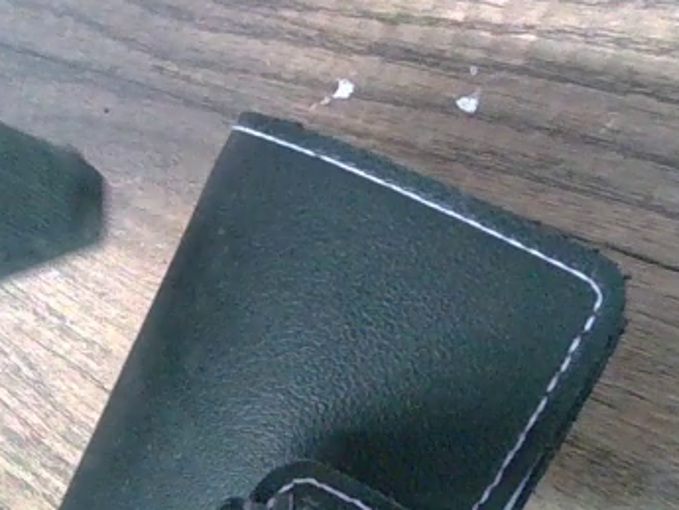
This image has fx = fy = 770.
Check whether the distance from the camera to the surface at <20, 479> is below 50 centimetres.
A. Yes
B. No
A
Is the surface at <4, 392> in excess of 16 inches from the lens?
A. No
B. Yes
A
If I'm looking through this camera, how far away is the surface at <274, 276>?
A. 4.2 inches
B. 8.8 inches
A
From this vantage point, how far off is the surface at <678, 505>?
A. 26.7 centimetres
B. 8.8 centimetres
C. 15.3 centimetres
C
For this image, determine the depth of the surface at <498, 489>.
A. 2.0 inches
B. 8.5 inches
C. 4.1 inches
C
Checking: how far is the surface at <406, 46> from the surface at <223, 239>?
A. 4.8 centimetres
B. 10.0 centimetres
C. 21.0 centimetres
B
